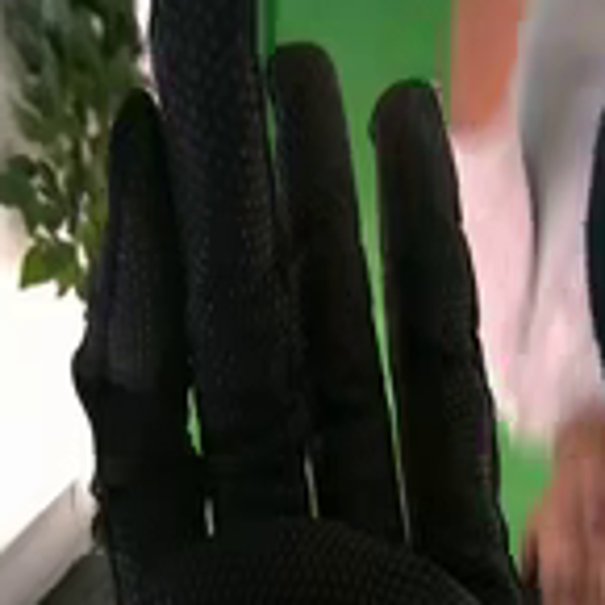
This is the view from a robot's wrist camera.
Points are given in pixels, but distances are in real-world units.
Prompt: What's the length of the vector from the spot at pixel (x=22, y=415) to the spot at pixel (x=64, y=135)?
Response: 0.86 m

Prompt: please estimate depth for the spot at pixel (x=52, y=231)
Response: 2.52 m

Prompt: how far away is the spot at pixel (x=64, y=135) from the camera in this shot
Response: 2.50 m

Prompt: depth of the spot at pixel (x=6, y=410)
Response: 2.40 m

Prompt: The spot at pixel (x=6, y=410) from the spot at pixel (x=93, y=223), distance?
Response: 0.69 m

Prompt: Less than 1 m from the camera: is that where the spot at pixel (x=10, y=340) is?
Response: no

Prompt: Estimate the distance between the camera and the spot at pixel (x=93, y=223).
Response: 2.60 m

Prompt: From the camera, how far is the spot at pixel (x=22, y=415)?
Response: 2.51 m

